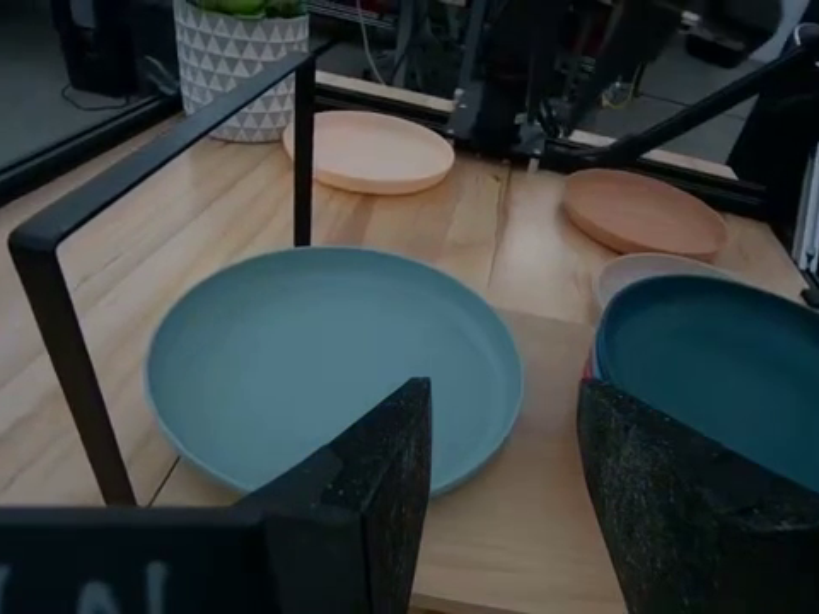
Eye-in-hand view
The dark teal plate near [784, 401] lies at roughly 0.305 meters from the camera.
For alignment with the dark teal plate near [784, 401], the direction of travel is right.
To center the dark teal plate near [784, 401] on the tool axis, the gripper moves 0.168 meters to the right and 0.096 meters down.
